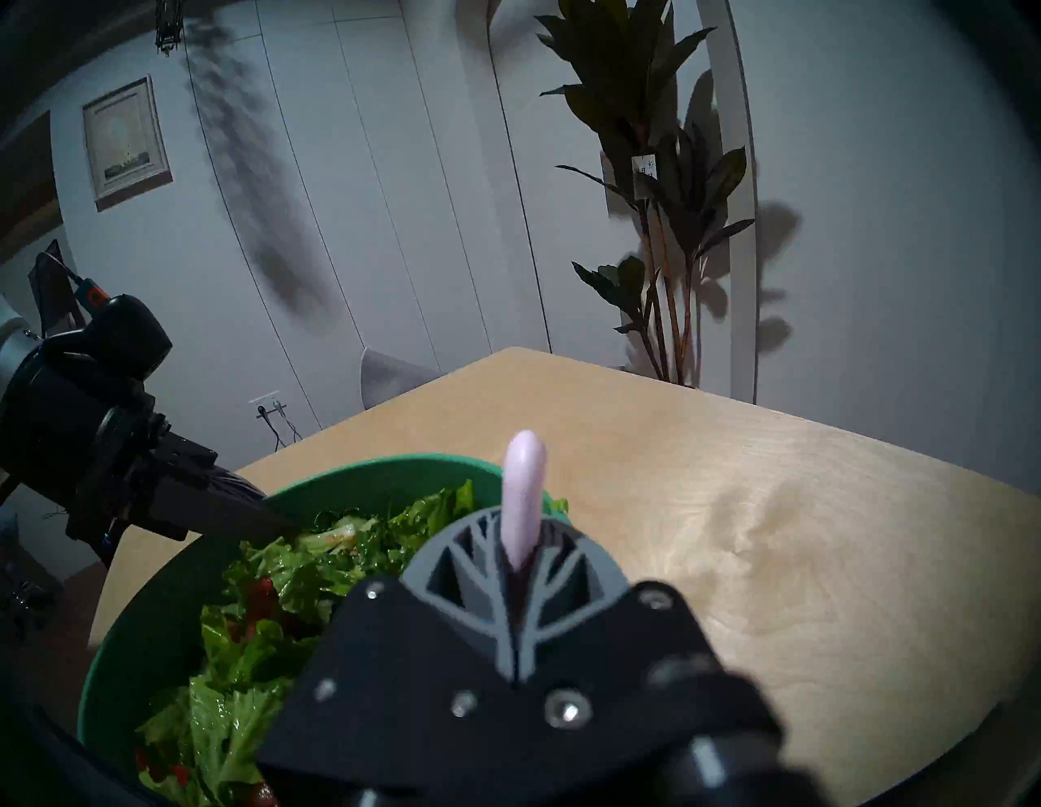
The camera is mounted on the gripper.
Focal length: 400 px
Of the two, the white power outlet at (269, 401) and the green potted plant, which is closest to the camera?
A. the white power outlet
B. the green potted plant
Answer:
B
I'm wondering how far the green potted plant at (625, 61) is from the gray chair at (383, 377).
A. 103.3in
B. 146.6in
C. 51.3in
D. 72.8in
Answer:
D
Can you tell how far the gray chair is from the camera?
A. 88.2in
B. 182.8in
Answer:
A
